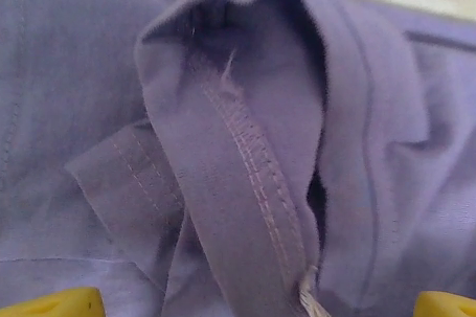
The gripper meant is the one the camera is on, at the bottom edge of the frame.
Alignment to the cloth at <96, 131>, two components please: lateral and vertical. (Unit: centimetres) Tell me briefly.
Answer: Jog 5.3 centimetres left and 2.2 centimetres up.
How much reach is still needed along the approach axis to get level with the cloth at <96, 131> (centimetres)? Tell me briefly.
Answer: About 5.5 centimetres.
